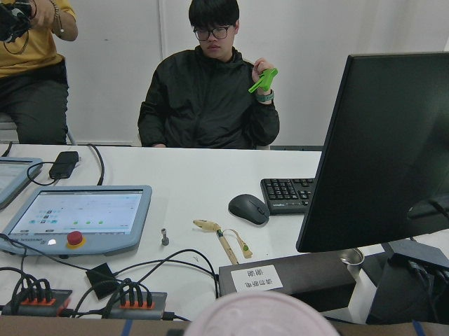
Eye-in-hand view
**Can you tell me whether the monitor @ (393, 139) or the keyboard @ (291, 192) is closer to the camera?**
The monitor

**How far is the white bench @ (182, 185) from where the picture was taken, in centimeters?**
90.3 centimeters

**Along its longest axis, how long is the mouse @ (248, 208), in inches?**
4.0 inches

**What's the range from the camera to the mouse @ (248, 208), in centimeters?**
78.4 centimeters

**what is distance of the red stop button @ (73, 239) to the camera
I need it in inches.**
25.7 inches

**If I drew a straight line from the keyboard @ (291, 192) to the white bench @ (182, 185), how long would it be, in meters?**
0.297 meters

